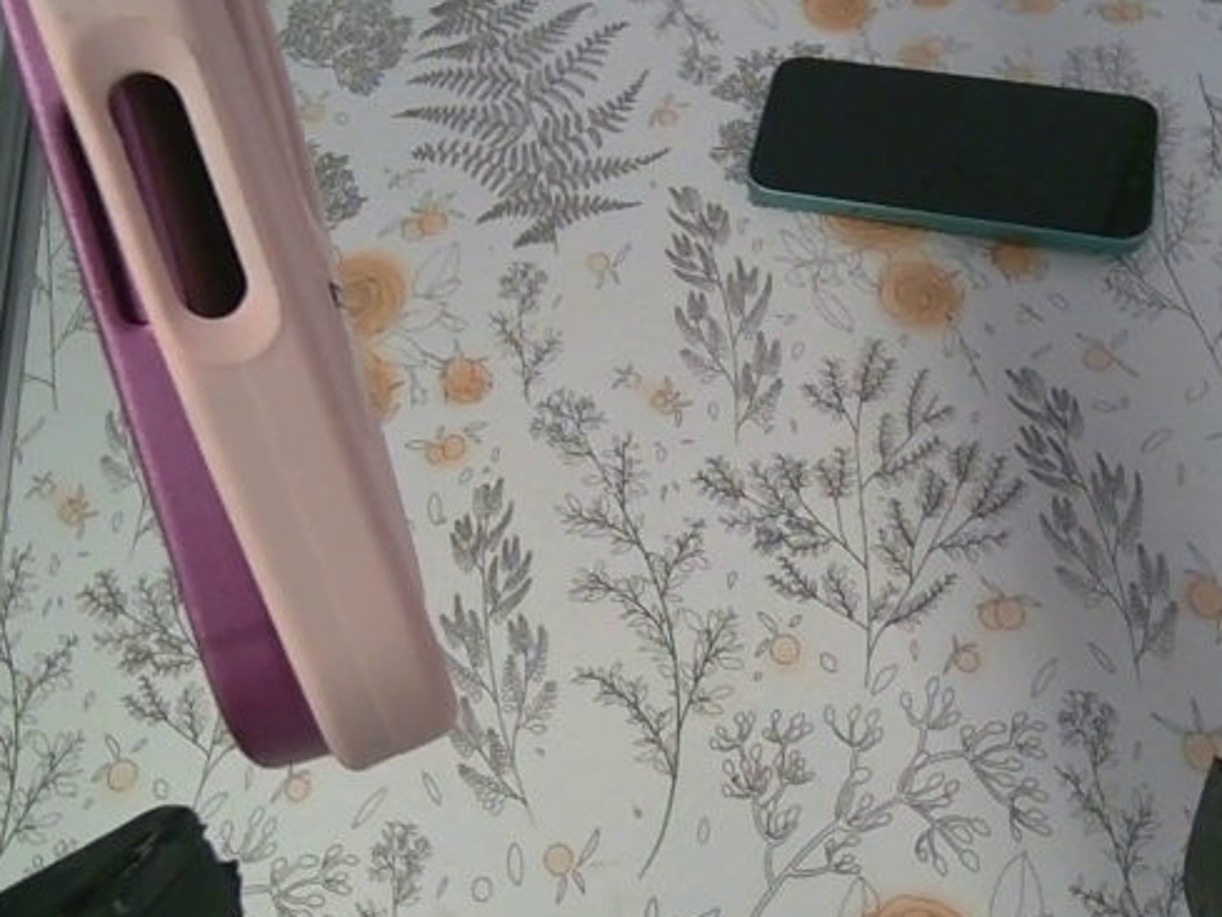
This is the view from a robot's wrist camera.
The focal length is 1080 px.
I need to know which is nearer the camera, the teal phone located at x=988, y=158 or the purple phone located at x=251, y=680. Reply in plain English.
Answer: Between the teal phone located at x=988, y=158 and the purple phone located at x=251, y=680, the one closer to the camera is the purple phone.
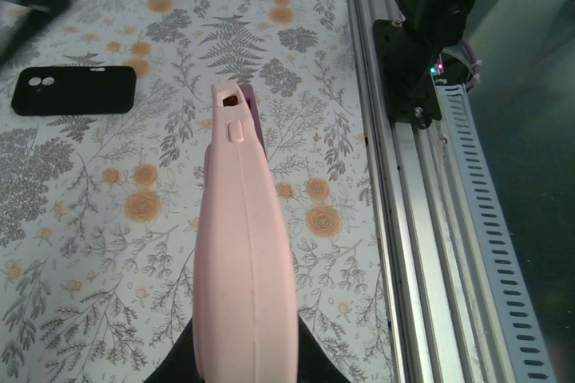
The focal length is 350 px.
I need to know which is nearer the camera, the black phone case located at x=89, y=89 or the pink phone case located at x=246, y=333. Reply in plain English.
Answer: Between the black phone case located at x=89, y=89 and the pink phone case located at x=246, y=333, the one closer to the camera is the pink phone case.
